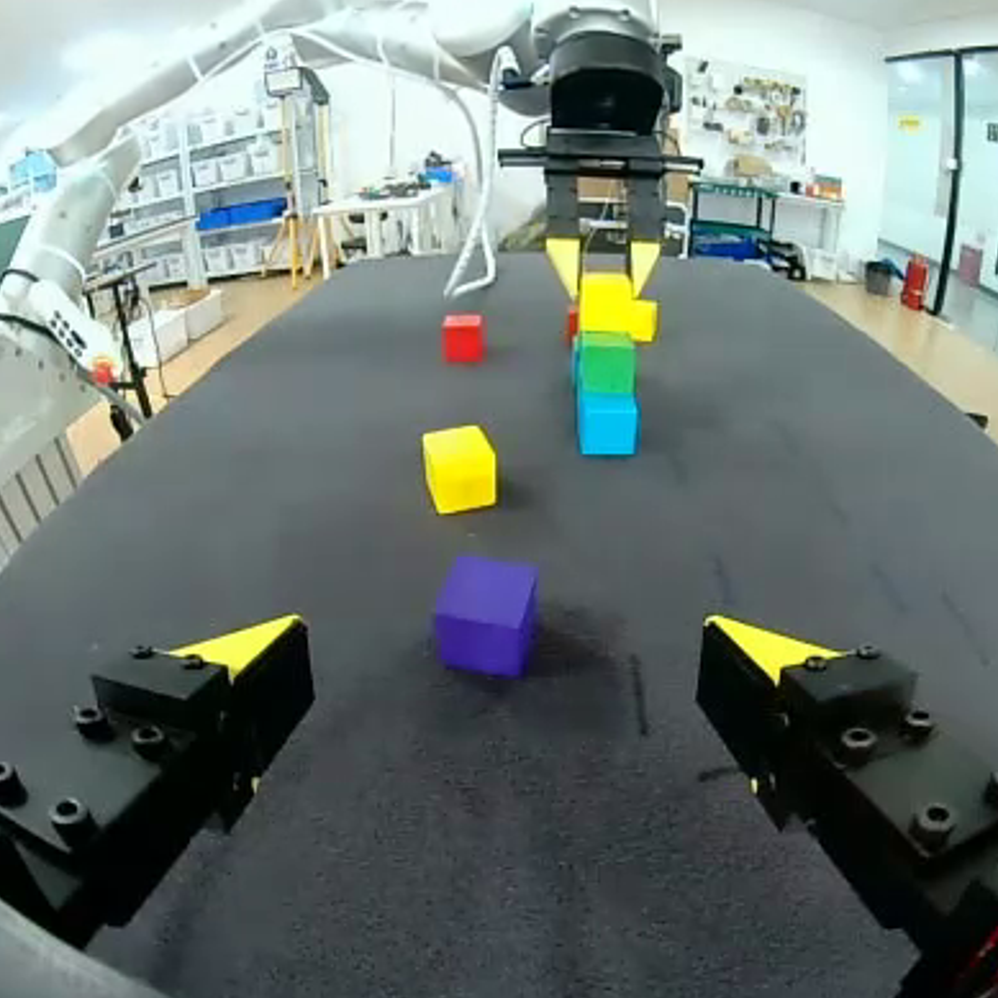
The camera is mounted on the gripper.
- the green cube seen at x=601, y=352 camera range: 30.1 centimeters
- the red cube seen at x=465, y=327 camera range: 42.7 centimeters
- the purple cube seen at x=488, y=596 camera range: 17.5 centimeters
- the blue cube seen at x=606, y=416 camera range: 29.9 centimeters
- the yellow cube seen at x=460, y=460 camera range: 25.4 centimeters
